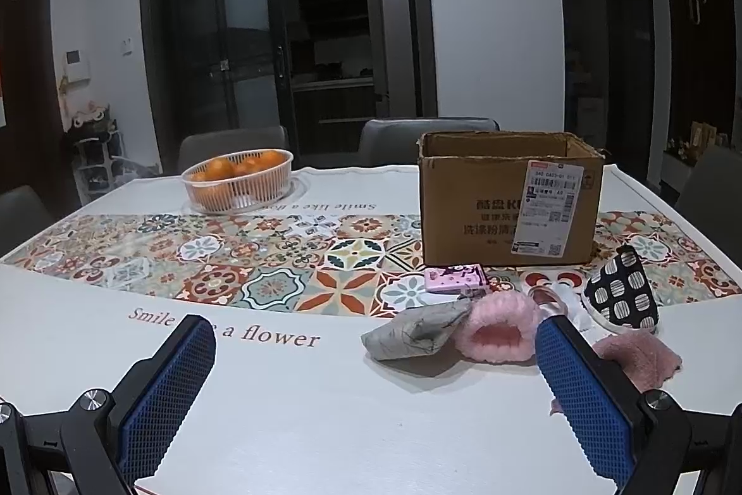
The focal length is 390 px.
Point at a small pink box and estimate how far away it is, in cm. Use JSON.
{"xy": [456, 278], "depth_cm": 42.7}
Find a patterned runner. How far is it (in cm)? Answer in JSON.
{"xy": [252, 257], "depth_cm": 57.1}
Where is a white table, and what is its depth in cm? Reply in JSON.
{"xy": [315, 441], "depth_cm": 27.0}
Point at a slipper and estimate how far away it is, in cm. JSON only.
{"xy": [497, 328], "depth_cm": 33.0}
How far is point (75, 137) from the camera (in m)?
1.778
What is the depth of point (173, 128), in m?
2.030
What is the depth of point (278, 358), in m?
0.364
